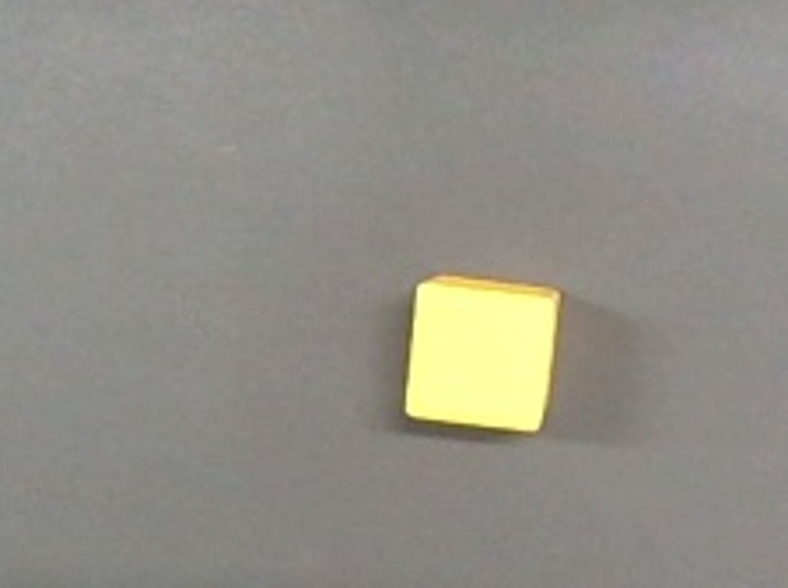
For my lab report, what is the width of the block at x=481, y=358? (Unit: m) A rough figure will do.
0.05 m

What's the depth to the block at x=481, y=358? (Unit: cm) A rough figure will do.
50 cm

